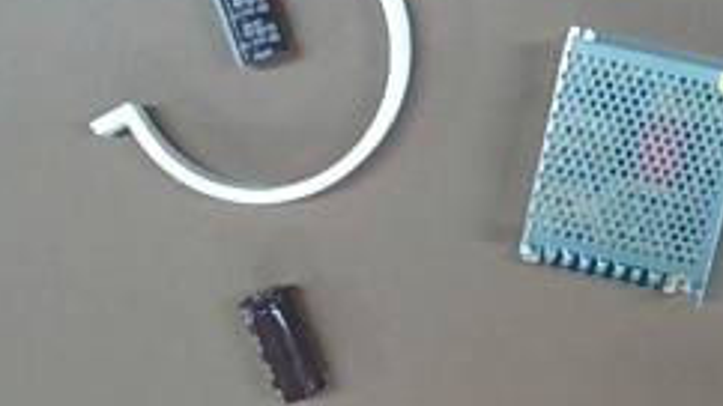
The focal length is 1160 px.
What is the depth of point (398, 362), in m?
0.658
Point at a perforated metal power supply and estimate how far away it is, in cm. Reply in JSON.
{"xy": [646, 132], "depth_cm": 59.8}
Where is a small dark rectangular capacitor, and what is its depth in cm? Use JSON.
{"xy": [273, 311], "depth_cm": 63.5}
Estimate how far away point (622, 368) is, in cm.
65.4
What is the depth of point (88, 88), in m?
0.641
